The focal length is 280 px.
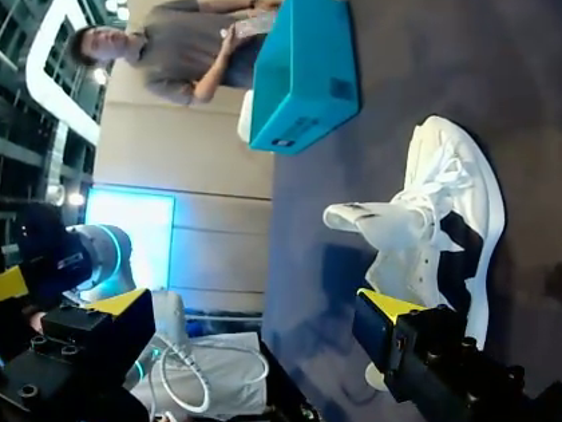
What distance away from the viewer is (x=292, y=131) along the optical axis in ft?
2.08

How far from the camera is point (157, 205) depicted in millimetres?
1810

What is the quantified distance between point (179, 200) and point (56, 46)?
4516mm

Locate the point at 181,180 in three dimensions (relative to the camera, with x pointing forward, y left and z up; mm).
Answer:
(1981, 733, 223)

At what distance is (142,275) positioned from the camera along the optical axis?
1735 millimetres

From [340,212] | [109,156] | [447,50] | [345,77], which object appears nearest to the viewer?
[340,212]

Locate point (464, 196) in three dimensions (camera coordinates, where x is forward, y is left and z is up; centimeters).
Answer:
(22.7, -17.5, 1.1)

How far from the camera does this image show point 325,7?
1.639ft

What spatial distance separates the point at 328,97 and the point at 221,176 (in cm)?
169.0

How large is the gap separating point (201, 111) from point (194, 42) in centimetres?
93.9

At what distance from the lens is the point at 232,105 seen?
209.1cm

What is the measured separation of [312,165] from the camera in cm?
71.0

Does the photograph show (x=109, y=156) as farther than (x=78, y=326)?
Yes

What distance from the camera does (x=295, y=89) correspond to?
1.502 ft

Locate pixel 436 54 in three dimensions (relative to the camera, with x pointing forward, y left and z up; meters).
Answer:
(0.299, -0.220, 0.206)

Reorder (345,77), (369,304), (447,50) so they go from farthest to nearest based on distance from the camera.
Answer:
(345,77) > (447,50) > (369,304)

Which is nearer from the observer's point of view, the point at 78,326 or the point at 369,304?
the point at 78,326

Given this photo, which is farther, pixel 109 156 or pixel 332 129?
pixel 109 156

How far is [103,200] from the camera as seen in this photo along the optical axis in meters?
1.66

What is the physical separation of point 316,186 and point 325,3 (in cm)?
43.8

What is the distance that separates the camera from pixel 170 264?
1.94m

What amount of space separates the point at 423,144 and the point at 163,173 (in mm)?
1962

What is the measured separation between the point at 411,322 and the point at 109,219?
200.8 centimetres
